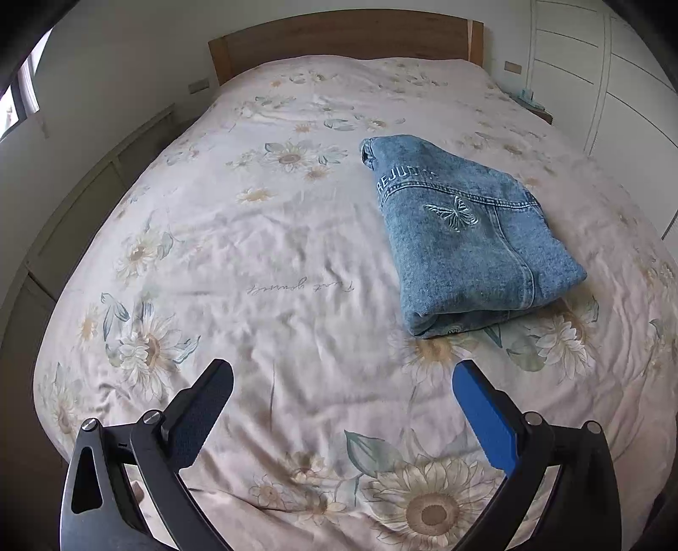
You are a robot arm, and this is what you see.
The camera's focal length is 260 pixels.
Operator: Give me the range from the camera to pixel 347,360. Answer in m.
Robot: approximately 0.266 metres
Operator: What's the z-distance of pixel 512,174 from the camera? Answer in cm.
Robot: approximately 44.3 centimetres
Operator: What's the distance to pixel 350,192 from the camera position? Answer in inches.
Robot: approximately 16.9 inches
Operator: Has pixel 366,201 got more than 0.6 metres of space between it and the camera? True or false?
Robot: false
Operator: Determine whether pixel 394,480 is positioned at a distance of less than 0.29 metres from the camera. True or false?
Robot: true
